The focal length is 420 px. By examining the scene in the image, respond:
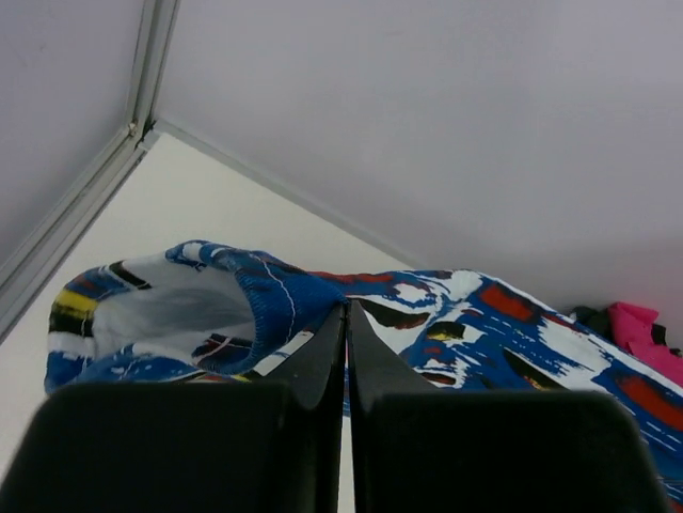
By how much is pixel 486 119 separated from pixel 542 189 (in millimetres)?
157

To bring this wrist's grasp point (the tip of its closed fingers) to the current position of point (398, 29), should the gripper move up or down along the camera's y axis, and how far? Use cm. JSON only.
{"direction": "up", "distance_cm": 29.0}

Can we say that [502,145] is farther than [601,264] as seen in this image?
No

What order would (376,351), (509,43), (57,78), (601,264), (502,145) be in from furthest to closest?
(601,264) > (502,145) > (509,43) > (57,78) > (376,351)

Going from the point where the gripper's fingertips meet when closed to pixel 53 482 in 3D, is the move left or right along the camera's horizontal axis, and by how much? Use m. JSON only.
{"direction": "left", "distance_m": 0.019}

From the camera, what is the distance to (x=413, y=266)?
79.2 centimetres

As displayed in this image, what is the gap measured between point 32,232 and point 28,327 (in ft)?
0.43

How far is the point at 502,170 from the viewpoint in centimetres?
61.9

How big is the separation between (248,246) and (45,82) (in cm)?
30.9

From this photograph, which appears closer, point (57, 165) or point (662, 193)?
point (57, 165)

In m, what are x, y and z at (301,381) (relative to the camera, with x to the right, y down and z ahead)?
(-0.009, 0.024, 0.081)

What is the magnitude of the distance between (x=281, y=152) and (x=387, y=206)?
19.8 centimetres

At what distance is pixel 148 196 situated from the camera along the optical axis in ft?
1.88

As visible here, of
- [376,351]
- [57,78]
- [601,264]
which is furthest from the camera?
[601,264]

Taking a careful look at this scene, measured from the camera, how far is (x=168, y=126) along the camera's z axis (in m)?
0.65

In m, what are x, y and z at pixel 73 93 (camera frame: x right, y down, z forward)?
(-0.291, -0.174, 0.438)

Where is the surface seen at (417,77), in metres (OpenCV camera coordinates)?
(0.090, -0.231, 0.533)

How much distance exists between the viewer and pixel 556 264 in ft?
2.47

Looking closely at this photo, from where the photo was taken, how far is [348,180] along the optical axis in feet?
2.24

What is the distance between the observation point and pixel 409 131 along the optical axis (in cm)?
59.6

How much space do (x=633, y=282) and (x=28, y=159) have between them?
922 millimetres

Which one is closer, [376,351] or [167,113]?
[376,351]

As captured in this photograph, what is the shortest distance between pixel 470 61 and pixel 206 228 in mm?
413

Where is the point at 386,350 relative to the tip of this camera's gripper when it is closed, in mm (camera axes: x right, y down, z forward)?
(11, 3, -51)

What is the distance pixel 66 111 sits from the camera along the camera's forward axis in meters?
0.44

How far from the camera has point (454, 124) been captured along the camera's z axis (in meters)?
0.57

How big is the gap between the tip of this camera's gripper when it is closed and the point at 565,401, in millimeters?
118
